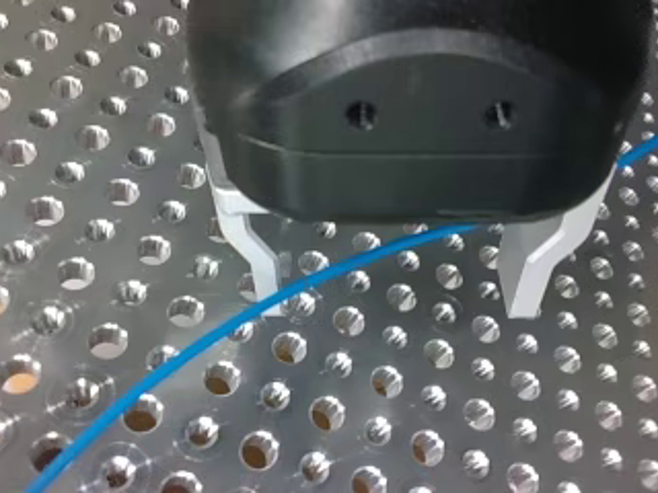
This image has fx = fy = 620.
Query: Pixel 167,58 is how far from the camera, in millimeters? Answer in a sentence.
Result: The z-distance from the camera to pixel 167,58 is 208 mm.
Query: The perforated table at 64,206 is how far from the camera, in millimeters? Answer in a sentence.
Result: The z-distance from the camera to the perforated table at 64,206 is 168 mm.
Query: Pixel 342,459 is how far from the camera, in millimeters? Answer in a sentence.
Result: The z-distance from the camera to pixel 342,459 is 154 mm.
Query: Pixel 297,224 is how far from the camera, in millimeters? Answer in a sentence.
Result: The z-distance from the camera to pixel 297,224 is 188 mm.
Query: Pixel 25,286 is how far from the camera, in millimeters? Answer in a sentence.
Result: The z-distance from the camera to pixel 25,286 is 154 mm.
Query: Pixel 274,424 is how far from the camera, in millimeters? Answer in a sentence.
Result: The z-distance from the camera to pixel 274,424 is 153 mm.
